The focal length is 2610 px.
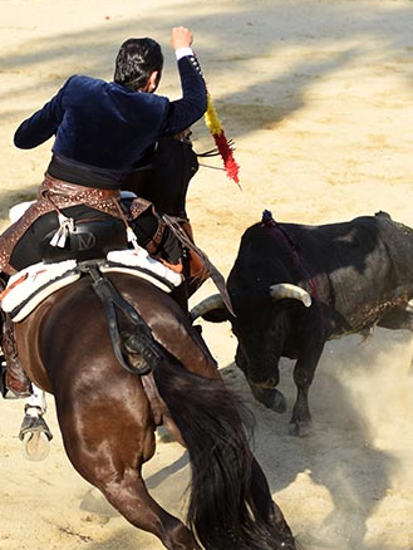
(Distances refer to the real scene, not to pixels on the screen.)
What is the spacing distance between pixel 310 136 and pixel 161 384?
16.2 meters

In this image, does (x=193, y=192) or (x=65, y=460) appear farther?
(x=193, y=192)

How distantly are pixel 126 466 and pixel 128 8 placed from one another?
85.4 feet

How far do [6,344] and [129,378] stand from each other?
248 centimetres

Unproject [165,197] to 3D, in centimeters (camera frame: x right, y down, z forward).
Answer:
(-20, -37, 1266)

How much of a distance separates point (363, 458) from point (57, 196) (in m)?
3.43

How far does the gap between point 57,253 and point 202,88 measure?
3.98 feet

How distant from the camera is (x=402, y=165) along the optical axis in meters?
23.8

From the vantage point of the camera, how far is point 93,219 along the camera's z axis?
1079cm

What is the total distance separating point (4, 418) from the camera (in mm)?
14880

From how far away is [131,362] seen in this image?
9344mm

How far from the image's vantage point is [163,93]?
28388mm

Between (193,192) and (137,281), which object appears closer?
(137,281)

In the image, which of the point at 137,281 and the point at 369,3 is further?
the point at 369,3

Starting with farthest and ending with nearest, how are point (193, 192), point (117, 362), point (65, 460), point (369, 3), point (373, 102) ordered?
point (369, 3) → point (373, 102) → point (193, 192) → point (65, 460) → point (117, 362)

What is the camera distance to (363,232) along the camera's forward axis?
16.0 meters

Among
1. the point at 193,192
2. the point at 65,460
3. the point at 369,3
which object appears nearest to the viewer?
the point at 65,460

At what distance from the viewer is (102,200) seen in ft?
35.8

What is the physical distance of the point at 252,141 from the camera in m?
25.0

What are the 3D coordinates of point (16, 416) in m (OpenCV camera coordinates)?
(-1.09, 0.81, 14.99)

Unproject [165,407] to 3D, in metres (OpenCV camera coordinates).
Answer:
(-0.15, 0.48, 9.36)

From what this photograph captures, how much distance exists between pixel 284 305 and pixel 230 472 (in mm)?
4975

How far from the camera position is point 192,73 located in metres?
11.4
